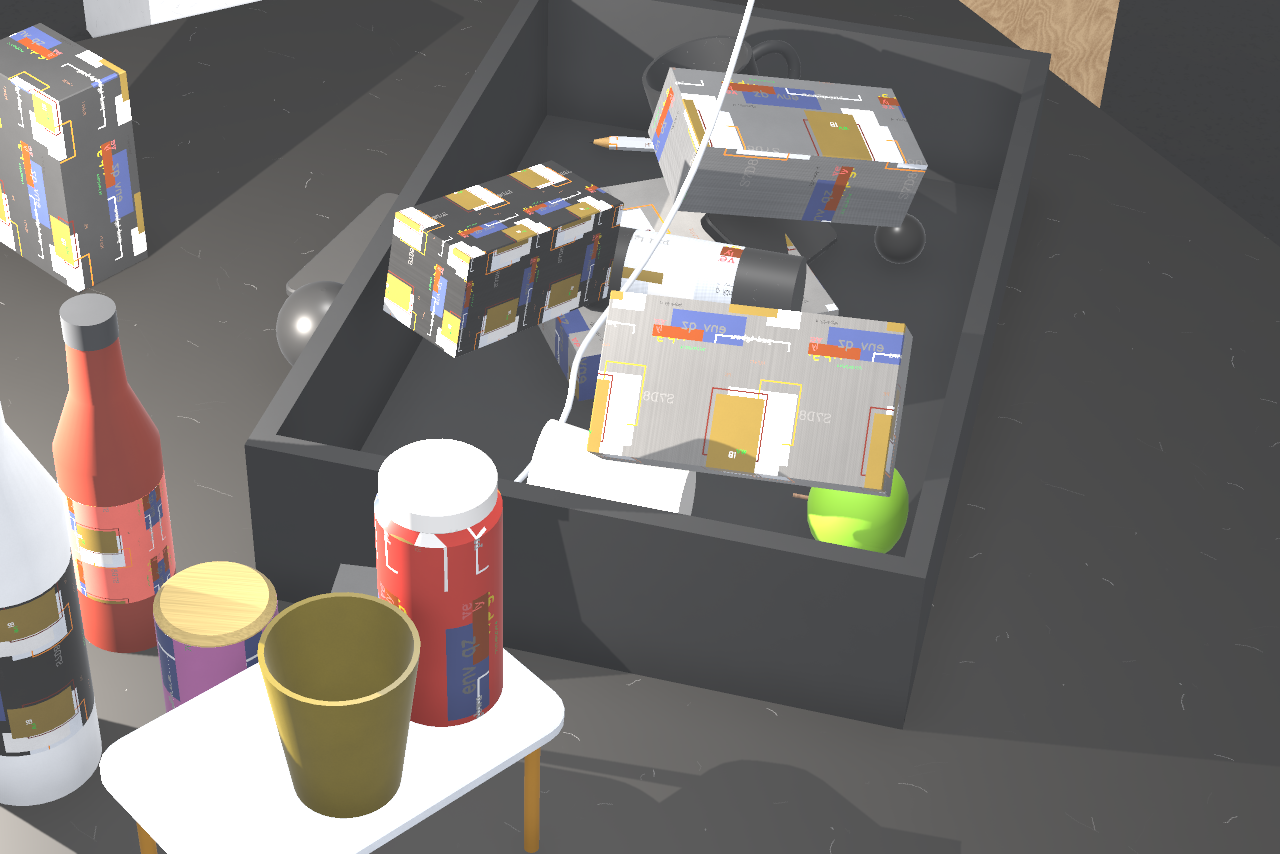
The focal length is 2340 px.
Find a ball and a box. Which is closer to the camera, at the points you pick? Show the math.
Ball: at (901, 241), depth ≈ 170.7 cm
Box: at (501, 257), depth ≈ 144.5 cm
Depths: 144.5 < 170.7
Closer to the camera: box
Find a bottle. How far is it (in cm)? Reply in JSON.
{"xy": [110, 484], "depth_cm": 131.3}
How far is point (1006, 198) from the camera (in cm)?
159.2
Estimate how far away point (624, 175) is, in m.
1.812
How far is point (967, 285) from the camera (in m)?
1.714
